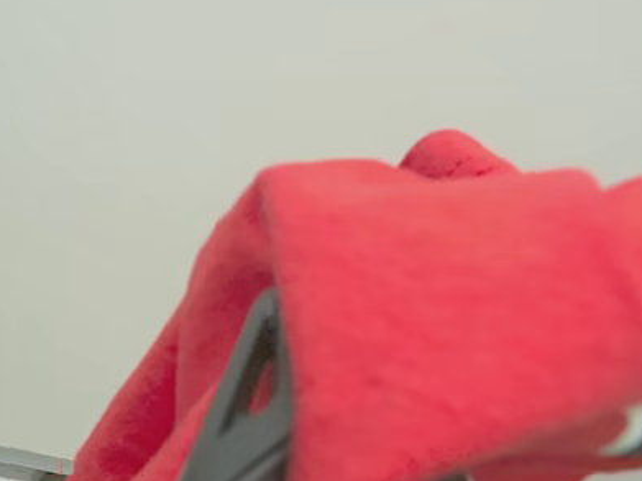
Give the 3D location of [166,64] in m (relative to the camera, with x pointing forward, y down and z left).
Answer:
(0.653, -0.141, 0.125)

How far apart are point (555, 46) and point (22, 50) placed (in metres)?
0.429

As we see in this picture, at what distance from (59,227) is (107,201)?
57 millimetres

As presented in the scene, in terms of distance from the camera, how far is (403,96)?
62.1 cm

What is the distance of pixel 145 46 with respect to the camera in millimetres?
651

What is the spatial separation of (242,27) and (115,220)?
0.687 ft

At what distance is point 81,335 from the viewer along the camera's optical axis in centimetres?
76.9

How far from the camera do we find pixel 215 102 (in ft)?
2.150

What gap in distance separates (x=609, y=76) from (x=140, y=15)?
361 millimetres

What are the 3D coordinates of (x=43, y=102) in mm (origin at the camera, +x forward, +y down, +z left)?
(688, -117, 238)

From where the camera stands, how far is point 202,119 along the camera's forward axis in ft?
2.176

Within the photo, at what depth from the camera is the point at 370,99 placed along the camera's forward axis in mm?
627

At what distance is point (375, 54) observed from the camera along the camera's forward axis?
615 mm

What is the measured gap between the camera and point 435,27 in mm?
598

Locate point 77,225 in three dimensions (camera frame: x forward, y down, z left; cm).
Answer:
(72.5, -1.3, 22.0)

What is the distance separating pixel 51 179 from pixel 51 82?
8.6 cm

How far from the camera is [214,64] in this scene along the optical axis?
64.5 cm
